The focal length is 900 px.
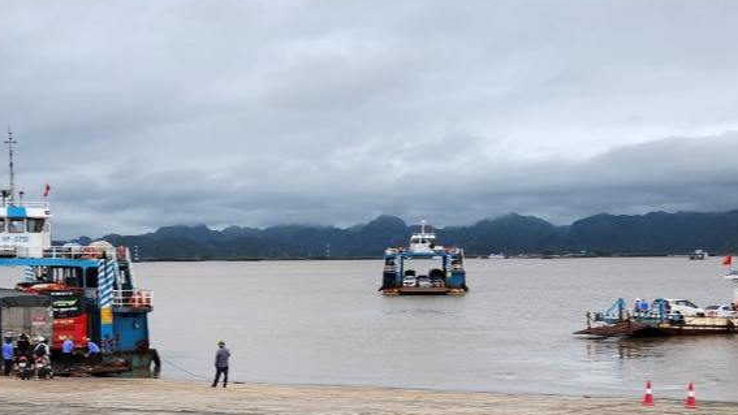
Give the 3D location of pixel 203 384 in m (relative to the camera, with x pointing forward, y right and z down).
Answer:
(32.30, -5.95, 6.37)

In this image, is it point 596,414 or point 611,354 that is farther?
point 611,354

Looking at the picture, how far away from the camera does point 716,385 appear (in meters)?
37.4

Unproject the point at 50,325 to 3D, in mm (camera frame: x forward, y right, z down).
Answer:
(35064, -12512, 4645)

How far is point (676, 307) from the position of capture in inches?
2344

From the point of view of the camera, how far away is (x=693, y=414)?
20688 millimetres

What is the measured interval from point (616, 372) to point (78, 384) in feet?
84.3

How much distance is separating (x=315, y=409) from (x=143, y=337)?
985 inches

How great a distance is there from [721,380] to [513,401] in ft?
59.4

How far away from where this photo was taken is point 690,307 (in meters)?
60.1

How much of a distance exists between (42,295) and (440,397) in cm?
1803

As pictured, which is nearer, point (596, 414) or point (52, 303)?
point (596, 414)

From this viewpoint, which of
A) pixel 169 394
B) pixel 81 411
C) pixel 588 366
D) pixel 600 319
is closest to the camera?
pixel 81 411

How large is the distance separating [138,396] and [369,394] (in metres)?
7.18

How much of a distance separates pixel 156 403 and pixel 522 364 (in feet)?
93.0

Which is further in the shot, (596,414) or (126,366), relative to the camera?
(126,366)

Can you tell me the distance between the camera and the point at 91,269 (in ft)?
166

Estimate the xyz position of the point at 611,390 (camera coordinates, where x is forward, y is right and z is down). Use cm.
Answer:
(3577, 954, 724)

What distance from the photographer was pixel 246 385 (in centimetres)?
3053

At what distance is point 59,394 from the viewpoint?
2238cm

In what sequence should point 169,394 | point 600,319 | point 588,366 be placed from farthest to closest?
point 600,319
point 588,366
point 169,394

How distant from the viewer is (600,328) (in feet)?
194

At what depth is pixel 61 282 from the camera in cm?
5374
